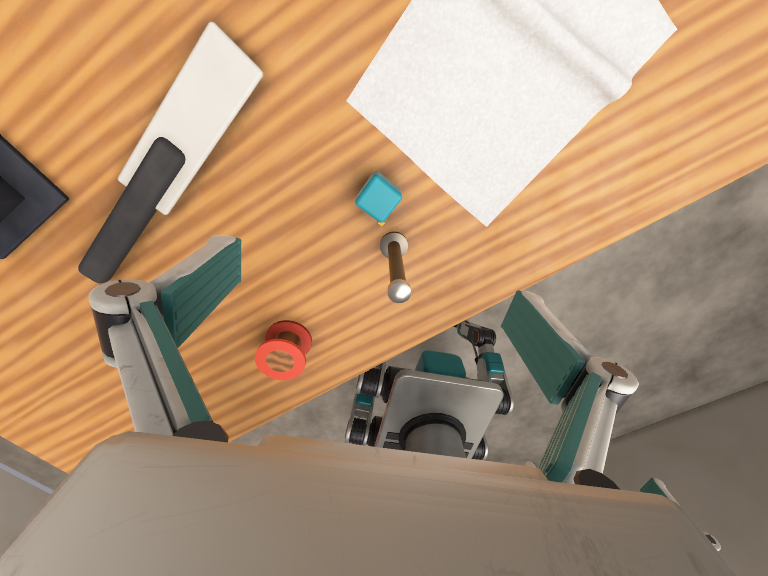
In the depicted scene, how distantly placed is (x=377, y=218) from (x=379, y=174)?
4.8 centimetres

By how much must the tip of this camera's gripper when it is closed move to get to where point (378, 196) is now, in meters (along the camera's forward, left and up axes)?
(0.175, 0.004, 0.097)

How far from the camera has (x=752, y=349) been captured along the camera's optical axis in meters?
1.518

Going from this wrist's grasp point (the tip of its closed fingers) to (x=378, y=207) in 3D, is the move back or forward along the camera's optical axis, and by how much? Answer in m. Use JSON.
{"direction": "forward", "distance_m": 0.181}

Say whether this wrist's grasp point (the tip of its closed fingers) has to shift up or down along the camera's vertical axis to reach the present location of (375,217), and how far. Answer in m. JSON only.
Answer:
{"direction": "up", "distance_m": 0.077}

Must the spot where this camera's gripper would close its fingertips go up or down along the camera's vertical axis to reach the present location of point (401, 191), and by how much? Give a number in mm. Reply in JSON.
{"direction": "up", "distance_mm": 114}

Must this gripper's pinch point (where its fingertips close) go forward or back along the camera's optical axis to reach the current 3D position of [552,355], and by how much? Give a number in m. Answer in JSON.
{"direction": "back", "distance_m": 0.035}

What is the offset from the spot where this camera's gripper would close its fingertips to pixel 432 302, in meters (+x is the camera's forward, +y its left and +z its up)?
(0.283, -0.070, -0.022)

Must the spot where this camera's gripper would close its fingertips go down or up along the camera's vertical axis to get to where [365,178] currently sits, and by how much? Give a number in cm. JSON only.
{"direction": "up", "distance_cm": 12.7}

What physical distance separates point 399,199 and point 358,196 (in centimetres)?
4.5

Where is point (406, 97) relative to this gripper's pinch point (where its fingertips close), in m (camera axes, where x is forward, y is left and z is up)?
(0.168, -0.026, 0.200)

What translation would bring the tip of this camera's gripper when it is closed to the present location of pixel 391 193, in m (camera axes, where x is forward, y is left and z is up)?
(0.174, -0.010, 0.100)

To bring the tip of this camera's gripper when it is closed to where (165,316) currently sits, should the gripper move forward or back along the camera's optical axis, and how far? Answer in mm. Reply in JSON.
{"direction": "back", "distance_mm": 61}

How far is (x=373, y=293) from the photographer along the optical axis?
448 mm

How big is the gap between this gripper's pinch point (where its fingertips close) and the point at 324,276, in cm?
27.4

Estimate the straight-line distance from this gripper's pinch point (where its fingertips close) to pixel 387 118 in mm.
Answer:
253

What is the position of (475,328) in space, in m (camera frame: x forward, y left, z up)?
(1.142, -0.325, -0.144)

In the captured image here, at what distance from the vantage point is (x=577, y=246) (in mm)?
420

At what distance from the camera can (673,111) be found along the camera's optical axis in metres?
0.350
